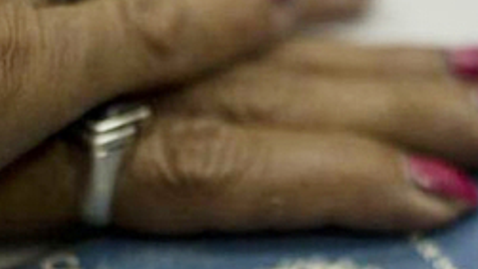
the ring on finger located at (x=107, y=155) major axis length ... 1.9 centimetres
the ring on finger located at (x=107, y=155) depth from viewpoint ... 33.0 centimetres
